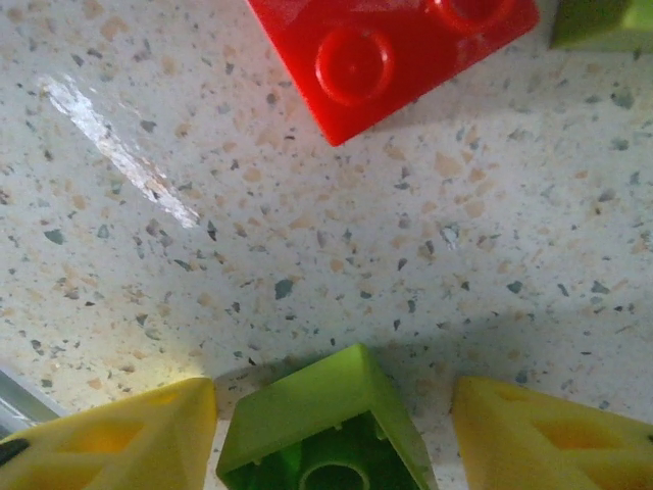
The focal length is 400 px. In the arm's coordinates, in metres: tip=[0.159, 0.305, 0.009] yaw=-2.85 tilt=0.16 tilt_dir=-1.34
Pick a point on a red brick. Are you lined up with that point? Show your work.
Red brick: at (393, 52)
Where the gripper would land: (334, 397)
Error right in the image ≈ 0.008 m
Error up in the image ≈ 0.069 m
Image right, in the arm's axes = (cos(yaw), sin(yaw)) = (cos(-2.85), sin(-2.85)) = (-0.958, -0.287)
Image up, in the arm's axes = (-sin(yaw), cos(yaw)) = (0.287, -0.958)
Move = error right × image right + error up × image up = 0.008 × (-0.958, -0.287) + 0.069 × (0.287, -0.958) = (0.012, -0.068) m
Target = tip + move = (0.159, 0.305) + (0.012, -0.068) = (0.171, 0.237) m
Distance to move = √(0.012² + (-0.068)²) = 0.069 m
Lined up (within 0.02 m)? 0.069 ≥ 0.02, so no
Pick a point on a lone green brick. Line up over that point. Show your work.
Lone green brick: at (316, 429)
Where the gripper would land: (334, 397)
Error right in the image ≈ -0.003 m
Error up in the image ≈ 0.009 m (measured in the arm's xy plane; from this camera angle, the point appears below the landing spot)
Image right, in the arm's axes = (cos(yaw), sin(yaw)) = (cos(-2.85), sin(-2.85)) = (-0.958, -0.287)
Image up, in the arm's axes = (-sin(yaw), cos(yaw)) = (0.287, -0.958)
Move = error right × image right + error up × image up = -0.003 × (-0.958, -0.287) + 0.009 × (0.287, -0.958) = (0.005, -0.008) m
Target = tip + move = (0.159, 0.305) + (0.005, -0.008) = (0.164, 0.297) m
Distance to move = √(0.005² + (-0.008)²) = 0.009 m
Lined up to begin with (within 0.02 m)? 0.009 < 0.02, so yes
